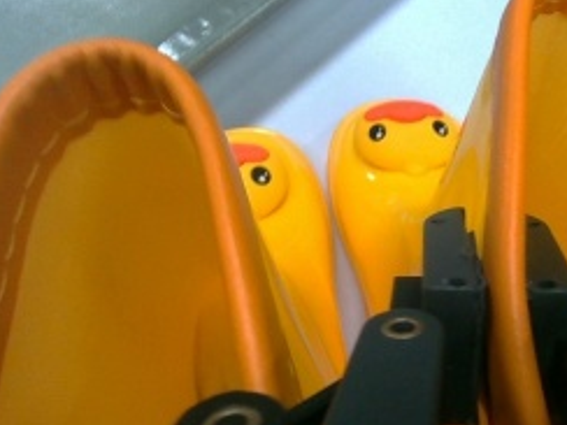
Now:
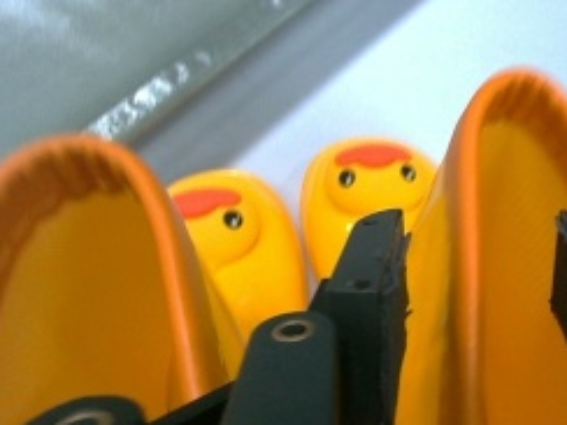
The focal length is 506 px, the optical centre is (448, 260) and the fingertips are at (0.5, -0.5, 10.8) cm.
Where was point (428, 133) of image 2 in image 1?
[457, 93]
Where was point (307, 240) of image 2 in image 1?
[335, 201]
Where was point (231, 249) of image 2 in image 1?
[260, 205]
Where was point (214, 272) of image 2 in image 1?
[259, 224]
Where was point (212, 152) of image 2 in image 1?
[237, 109]
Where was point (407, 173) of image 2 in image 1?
[439, 127]
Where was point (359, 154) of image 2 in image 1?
[389, 110]
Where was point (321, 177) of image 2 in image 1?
[351, 133]
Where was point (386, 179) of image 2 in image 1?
[419, 134]
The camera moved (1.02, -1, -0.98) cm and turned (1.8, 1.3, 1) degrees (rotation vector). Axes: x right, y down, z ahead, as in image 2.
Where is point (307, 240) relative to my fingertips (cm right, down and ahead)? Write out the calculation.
Match in image 1: (335, 201)
Lens distortion: small
With the camera's turn undone = (335, 201) rotated by (-1.8, -1.3, -1) degrees = (322, 219)
Parallax in y = 219 - 240 = -21 px
Pixels from centre = 219 - 260 = -41 px
Depth = (focal length * move down - pixels from centre * move ahead) / parallax = (506 * (-1) - (-41) * (-0.98)) / (-21) = (-506 - 40.18) / (-21) = -546.18 / (-21) = 26.0 cm
Right of the camera = (x - centre x) * depth / focal length = (307 - 448) * 26.0 / 506 = -7.2 cm
Down from the camera = (y - centre y) * depth / focal length = (240 - 260) * 26.0 / 506 = -1.0 cm
Offset = (right, down, depth) - fingertips = (-7.2, -1.0, 26.0) - (0.5, -0.5, 10.8) = (-7.7, -0.5, 15.2) cm
Between the fingers? no
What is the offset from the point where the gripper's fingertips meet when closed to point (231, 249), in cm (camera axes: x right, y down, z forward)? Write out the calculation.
Match in image 1: (260, 205)
Lens distortion: small
With the camera's turn undone = (260, 205) rotated by (-1.8, -1.3, -1) degrees = (247, 224)
Parallax in y = 224 - 249 = -25 px
Pixels from centre = 224 - 260 = -36 px
Depth = (focal length * move down - pixels from centre * move ahead) / parallax = (506 * (-1) - (-36) * (-0.98)) / (-25) = (-506 - 35.28) / (-25) = -541.28 / (-25) = 21.7 cm
Right of the camera = (x - centre x) * depth / focal length = (231 - 448) * 21.7 / 506 = -9.3 cm
Down from the camera = (y - centre y) * depth / focal length = (249 - 260) * 21.7 / 506 = -0.5 cm
Offset = (right, down, depth) - fingertips = (-9.3, -0.5, 21.7) - (0.5, -0.5, 10.8) = (-9.8, 0.0, 10.9) cm
Between the fingers? no
